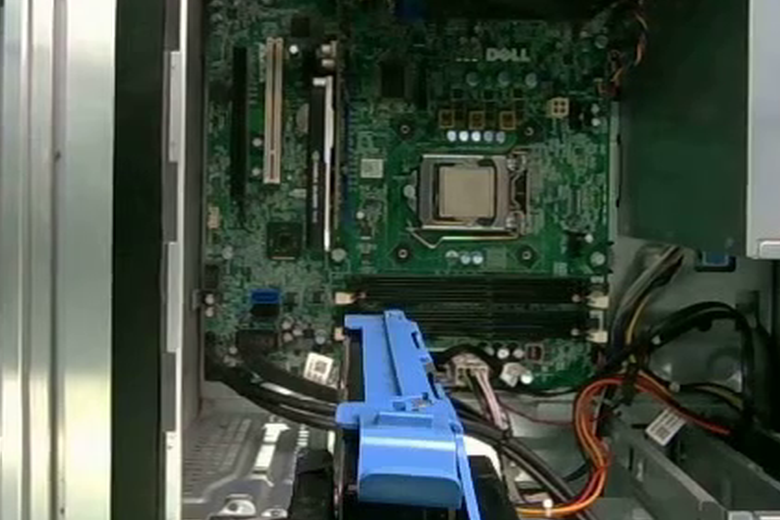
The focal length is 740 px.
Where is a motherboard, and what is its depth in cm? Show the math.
Pixel: (412, 161)
Edges: (207, 176), (609, 183)
Size in the image = √((609 − 207)² + (183 − 176)²) = 402 px
Physical size ≈ 24.3 cm
Depth = focal length × physical size ÷ size in the image = 740 × 24.3 ÷ 402 = 44.7 cm
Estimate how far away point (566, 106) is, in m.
0.432
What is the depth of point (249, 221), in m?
0.441
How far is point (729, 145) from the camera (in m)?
0.318
